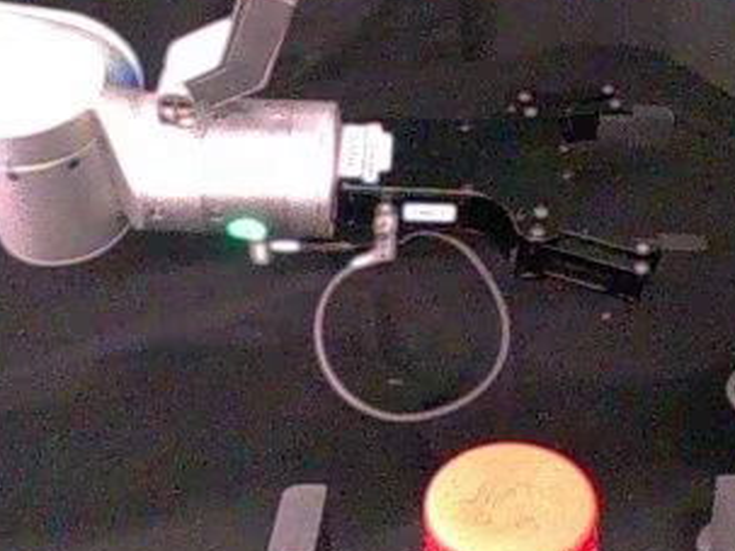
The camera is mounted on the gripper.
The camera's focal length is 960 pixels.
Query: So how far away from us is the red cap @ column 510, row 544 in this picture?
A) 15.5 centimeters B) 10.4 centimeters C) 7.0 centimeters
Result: A
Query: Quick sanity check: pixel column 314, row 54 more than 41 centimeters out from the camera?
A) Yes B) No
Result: A
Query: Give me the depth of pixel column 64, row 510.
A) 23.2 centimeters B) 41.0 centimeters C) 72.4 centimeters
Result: B
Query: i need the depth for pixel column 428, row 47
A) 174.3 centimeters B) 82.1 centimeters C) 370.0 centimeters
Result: B
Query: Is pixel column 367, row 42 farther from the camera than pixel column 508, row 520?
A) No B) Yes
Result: B
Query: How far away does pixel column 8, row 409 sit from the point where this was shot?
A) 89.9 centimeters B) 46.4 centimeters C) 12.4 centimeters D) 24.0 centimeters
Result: B
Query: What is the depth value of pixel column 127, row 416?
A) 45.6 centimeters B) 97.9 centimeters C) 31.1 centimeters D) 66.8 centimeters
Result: A
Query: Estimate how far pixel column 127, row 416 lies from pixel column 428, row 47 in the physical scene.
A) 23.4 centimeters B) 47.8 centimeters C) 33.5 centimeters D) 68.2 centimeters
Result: B
